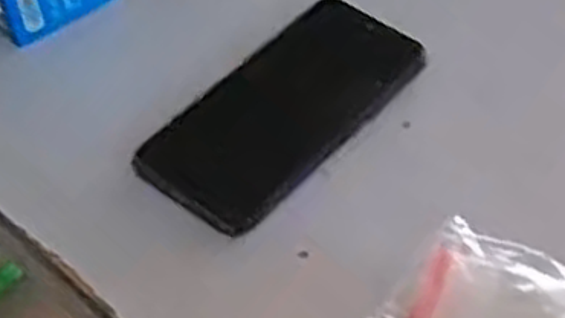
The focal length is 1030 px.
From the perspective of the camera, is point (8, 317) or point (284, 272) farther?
point (8, 317)

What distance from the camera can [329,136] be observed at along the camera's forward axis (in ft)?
1.75

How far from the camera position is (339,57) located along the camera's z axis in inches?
22.00

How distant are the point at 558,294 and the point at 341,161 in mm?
129

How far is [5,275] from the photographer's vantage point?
132.7 cm

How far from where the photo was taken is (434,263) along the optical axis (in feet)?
1.58

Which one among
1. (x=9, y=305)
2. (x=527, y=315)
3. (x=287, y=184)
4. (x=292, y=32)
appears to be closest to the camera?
(x=527, y=315)

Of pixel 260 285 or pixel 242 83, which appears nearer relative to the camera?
pixel 260 285

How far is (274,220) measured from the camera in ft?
1.65

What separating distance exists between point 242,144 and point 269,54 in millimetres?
61

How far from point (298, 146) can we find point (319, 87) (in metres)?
0.04

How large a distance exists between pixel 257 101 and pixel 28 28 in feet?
0.48

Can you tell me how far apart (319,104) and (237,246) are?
9.4 centimetres

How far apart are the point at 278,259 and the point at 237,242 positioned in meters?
0.02

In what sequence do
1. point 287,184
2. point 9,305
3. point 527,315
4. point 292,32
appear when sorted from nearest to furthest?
point 527,315 < point 287,184 < point 292,32 < point 9,305

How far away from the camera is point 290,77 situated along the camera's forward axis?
55.1 cm

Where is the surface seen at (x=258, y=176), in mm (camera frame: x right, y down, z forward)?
(-12, 9, 517)

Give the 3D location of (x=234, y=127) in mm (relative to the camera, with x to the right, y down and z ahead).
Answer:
(-25, -16, 535)

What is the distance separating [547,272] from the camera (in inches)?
18.35

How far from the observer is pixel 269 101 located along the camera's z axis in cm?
54.2

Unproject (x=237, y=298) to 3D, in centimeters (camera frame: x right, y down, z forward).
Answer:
(-2.1, 6.5, 48.4)

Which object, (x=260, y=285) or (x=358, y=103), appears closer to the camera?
(x=260, y=285)

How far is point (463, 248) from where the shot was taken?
1.584 feet
